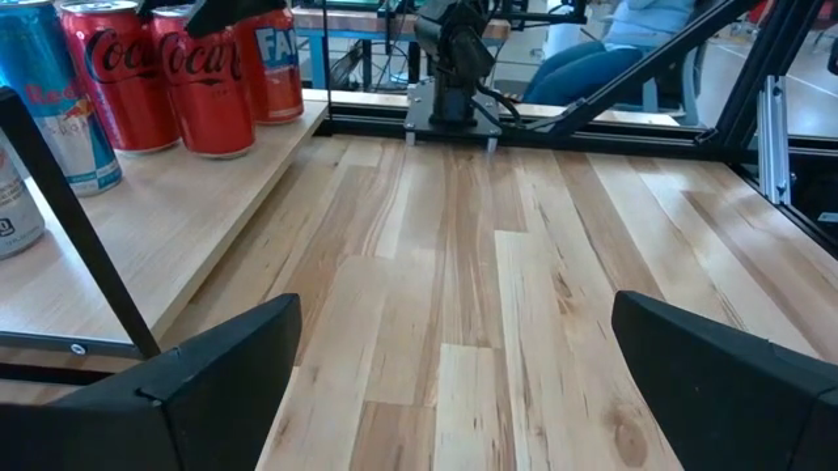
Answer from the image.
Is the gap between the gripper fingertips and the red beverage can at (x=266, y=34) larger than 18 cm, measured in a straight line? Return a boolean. True
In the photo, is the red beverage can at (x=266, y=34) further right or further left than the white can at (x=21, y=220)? Right
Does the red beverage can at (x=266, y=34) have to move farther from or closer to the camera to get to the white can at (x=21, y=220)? Closer
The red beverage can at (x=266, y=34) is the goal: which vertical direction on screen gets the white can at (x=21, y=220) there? Up
